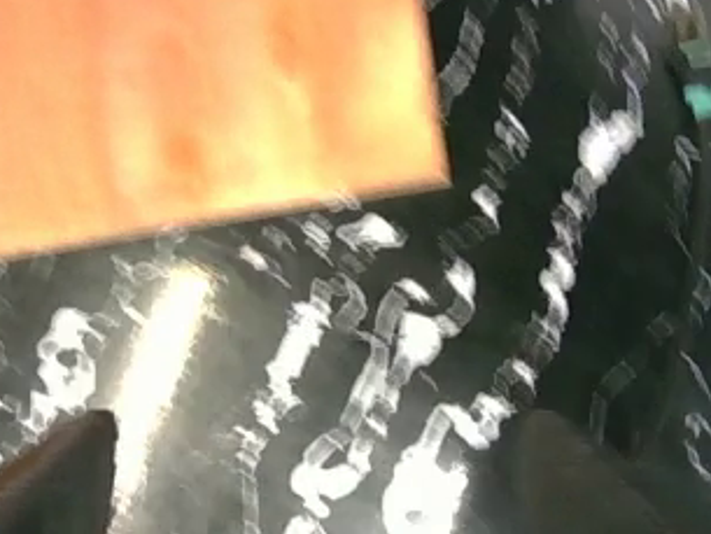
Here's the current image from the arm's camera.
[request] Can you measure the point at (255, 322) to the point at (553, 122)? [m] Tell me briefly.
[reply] Looks like 0.152 m.
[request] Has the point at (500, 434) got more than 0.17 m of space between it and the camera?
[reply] yes
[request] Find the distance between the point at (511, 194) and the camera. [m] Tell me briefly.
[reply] The depth is 0.384 m.
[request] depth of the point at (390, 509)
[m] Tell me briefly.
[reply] It's 0.382 m away.
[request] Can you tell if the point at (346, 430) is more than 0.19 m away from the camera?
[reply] yes
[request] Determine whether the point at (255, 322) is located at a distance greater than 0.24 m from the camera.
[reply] yes
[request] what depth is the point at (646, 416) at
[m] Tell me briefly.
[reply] Maybe 0.369 m.
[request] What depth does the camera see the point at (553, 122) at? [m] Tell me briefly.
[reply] Roughly 0.384 m.
